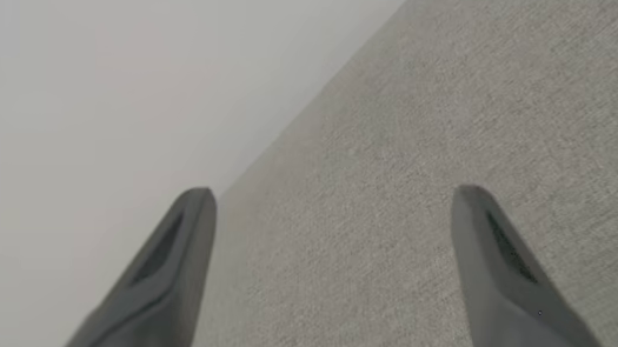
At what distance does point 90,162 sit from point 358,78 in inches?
17.66

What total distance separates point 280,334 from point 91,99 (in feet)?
1.482

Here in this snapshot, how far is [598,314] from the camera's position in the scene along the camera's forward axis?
0.597ft

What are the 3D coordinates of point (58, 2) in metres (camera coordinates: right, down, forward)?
(-0.258, -0.176, 0.594)

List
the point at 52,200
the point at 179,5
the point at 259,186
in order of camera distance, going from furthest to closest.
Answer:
the point at 52,200
the point at 179,5
the point at 259,186

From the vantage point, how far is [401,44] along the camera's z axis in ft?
1.217

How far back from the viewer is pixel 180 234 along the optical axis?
0.320 feet

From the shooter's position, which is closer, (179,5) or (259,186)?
(259,186)

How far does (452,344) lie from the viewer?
0.224m

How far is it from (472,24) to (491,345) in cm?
25.2

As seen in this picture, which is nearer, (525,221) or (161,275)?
(161,275)

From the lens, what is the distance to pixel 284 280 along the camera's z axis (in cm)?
34.2

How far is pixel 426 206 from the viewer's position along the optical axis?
266mm

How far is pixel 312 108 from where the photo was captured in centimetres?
44.5

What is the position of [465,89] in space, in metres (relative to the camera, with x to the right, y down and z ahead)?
(0.076, -0.040, 0.281)

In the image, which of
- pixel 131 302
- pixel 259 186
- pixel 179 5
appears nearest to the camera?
pixel 131 302

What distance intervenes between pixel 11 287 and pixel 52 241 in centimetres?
12.7

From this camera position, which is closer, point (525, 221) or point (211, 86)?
point (525, 221)

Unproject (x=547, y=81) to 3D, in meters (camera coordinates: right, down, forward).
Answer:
(0.099, -0.038, 0.238)

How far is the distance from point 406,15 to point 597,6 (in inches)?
6.66

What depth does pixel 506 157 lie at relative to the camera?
23.9cm

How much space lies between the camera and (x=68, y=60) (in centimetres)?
63.7
